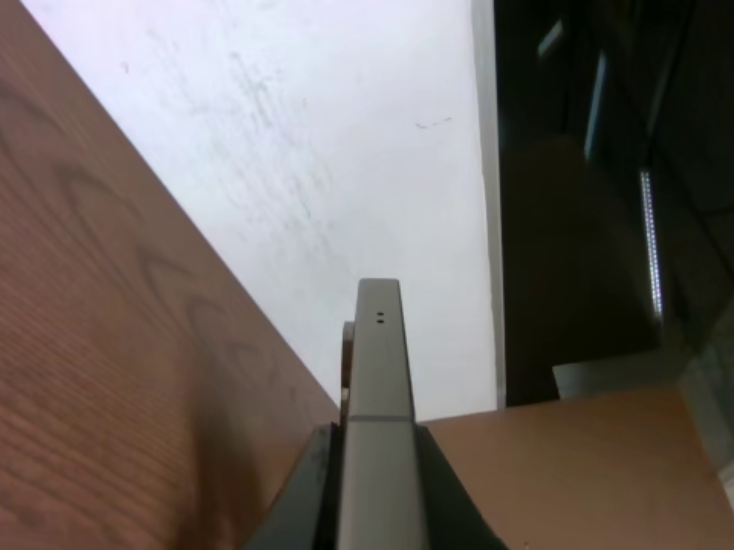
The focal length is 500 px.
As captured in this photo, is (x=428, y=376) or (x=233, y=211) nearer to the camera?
(x=233, y=211)

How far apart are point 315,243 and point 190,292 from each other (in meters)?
0.172

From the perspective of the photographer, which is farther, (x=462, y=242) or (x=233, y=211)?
(x=462, y=242)

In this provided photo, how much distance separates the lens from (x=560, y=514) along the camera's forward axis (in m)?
1.014

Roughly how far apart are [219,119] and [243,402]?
1.210 ft

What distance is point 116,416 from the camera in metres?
0.430

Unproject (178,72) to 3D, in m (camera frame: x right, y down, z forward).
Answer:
(-0.172, -0.185, 0.459)

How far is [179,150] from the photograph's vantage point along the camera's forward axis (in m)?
0.532

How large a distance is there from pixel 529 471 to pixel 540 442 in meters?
0.070

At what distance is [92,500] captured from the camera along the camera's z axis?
38.7 cm

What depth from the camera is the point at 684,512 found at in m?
0.952

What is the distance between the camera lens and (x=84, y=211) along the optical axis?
432 mm

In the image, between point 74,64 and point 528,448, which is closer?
point 74,64

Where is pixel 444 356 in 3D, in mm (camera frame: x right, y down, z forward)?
(150, 158, 956)

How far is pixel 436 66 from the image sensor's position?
46.6cm

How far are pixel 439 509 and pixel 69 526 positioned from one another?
15.84 inches

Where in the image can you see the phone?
(383, 381)

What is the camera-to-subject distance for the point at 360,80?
1.556 ft
